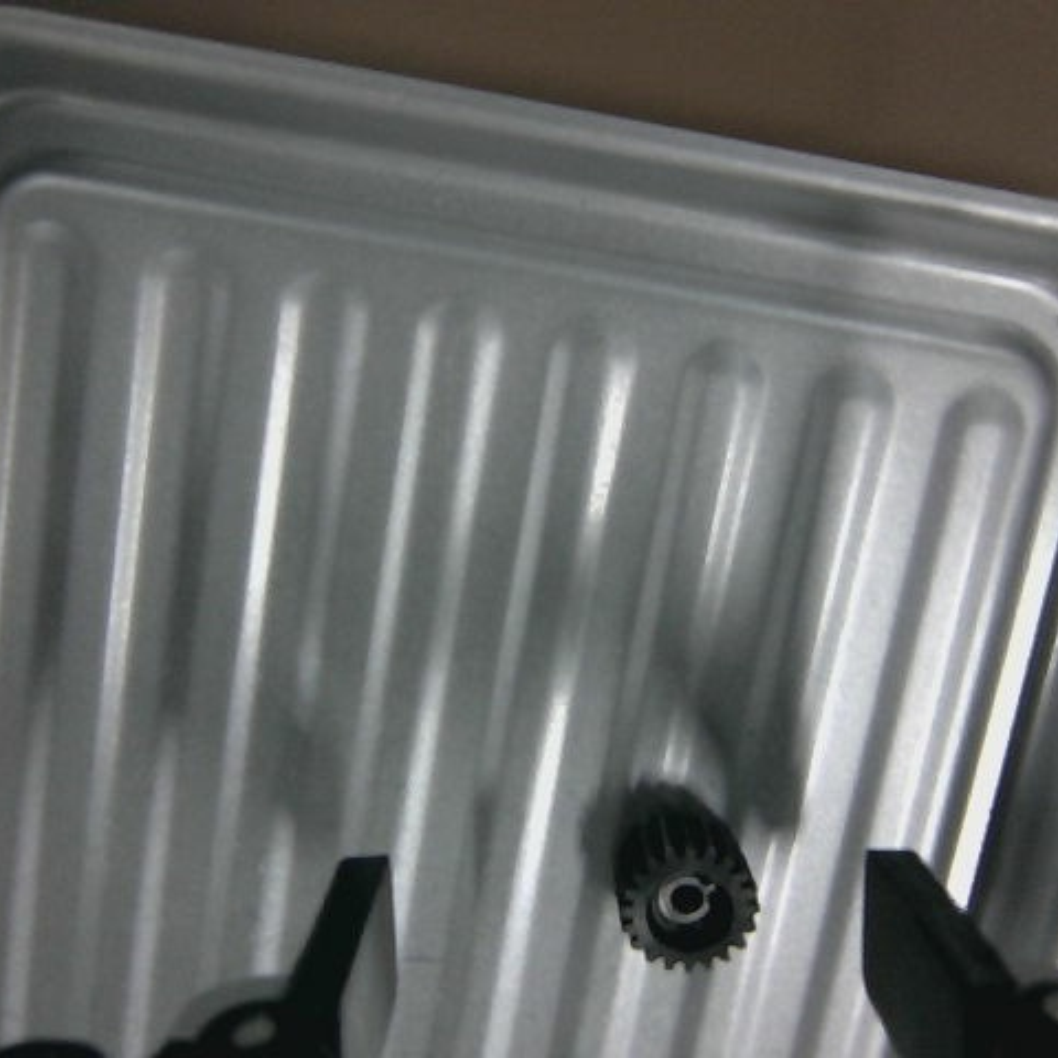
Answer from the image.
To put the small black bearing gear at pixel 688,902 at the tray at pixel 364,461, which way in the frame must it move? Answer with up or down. Up
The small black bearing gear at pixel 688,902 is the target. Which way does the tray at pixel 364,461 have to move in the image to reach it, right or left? Right
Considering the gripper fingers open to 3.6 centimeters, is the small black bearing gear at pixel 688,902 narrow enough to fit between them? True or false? True
